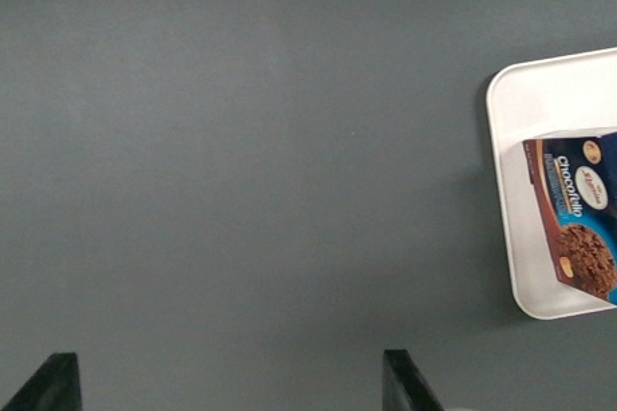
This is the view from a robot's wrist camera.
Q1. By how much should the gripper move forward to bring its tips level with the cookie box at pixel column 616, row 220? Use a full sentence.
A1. The along-axis distance from the fingertips to the cookie box at pixel column 616, row 220 works out to 18.4 centimeters.

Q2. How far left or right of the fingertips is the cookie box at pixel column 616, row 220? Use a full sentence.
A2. The sideways correction needed to align the end effector with the cookie box at pixel column 616, row 220 is 25.0 centimeters to the right.

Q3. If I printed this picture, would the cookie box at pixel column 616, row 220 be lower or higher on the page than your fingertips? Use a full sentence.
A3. The cookie box at pixel column 616, row 220 is higher in the picture.

